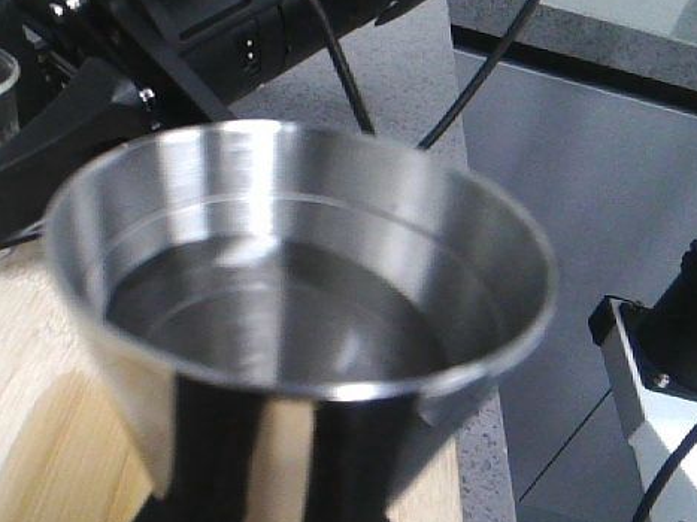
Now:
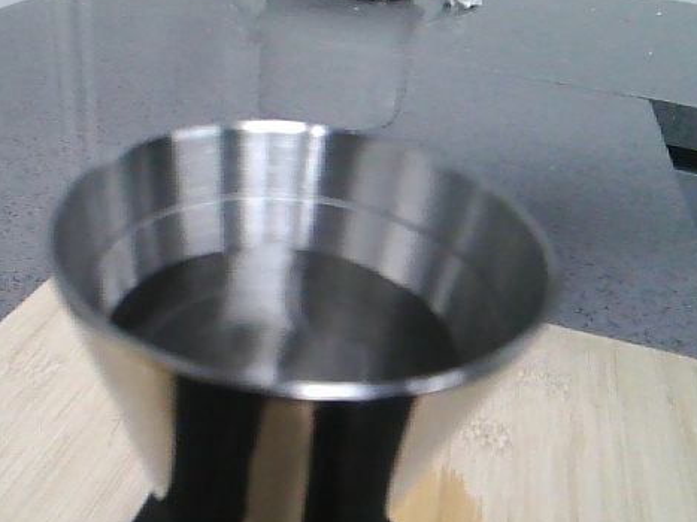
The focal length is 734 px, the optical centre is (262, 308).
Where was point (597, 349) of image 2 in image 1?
hidden
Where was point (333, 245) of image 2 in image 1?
moved
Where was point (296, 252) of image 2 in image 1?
moved
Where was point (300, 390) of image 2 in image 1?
moved
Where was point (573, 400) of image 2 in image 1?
hidden
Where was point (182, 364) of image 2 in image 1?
moved
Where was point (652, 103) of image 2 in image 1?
out of view
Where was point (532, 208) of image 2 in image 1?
[304, 91]
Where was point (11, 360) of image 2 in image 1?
out of view
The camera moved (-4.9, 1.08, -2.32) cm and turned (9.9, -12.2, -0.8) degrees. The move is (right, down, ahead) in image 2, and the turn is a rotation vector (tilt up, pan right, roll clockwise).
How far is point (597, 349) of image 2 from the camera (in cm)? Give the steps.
In image 1: hidden, so can't triangulate
Estimated depth ~ 31.3 cm
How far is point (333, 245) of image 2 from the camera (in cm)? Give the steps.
In image 1: it moved, so can't triangulate
Estimated depth ~ 10.6 cm
